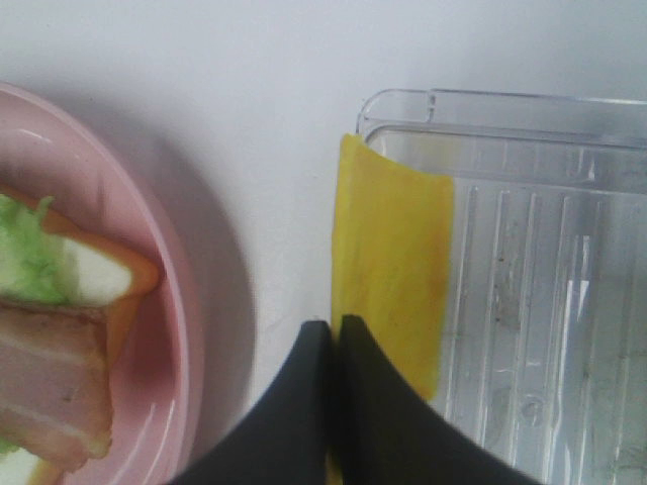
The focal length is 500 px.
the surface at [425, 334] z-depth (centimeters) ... 17.9
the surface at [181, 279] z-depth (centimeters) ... 17.2
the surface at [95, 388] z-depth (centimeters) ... 16.7
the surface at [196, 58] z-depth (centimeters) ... 20.4
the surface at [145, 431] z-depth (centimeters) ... 19.5
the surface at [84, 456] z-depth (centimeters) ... 16.6
